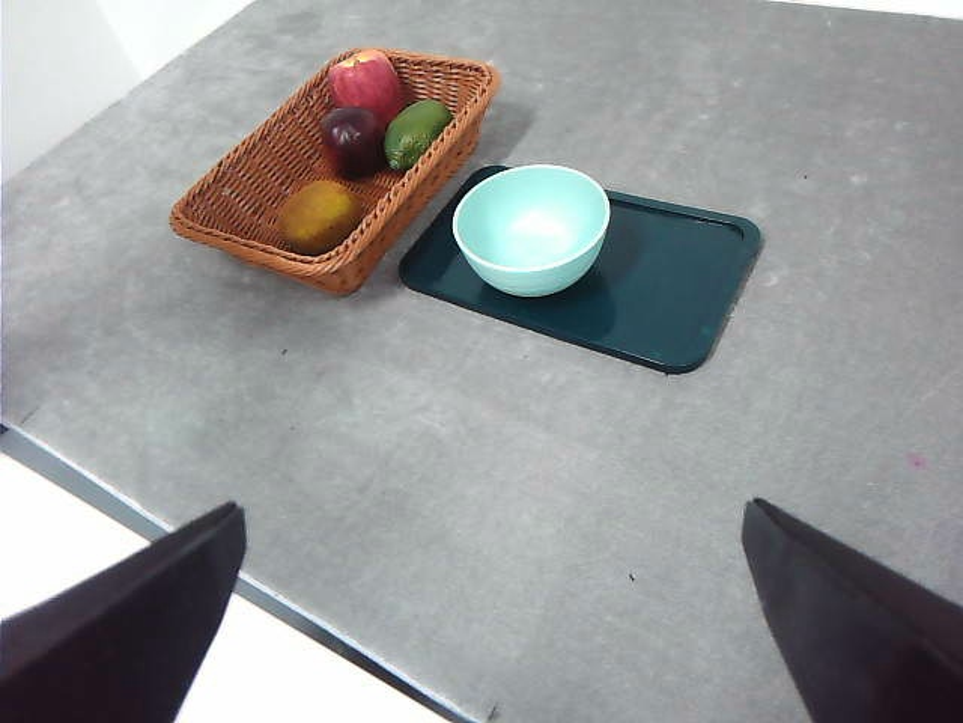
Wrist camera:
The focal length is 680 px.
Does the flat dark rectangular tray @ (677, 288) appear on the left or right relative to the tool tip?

right

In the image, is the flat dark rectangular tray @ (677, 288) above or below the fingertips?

above

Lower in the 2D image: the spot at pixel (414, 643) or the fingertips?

the spot at pixel (414, 643)

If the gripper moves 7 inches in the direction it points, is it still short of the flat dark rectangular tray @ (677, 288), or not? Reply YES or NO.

YES

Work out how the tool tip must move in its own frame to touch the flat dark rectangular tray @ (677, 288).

5.6 inches right, 2.6 inches down, 15.9 inches forward

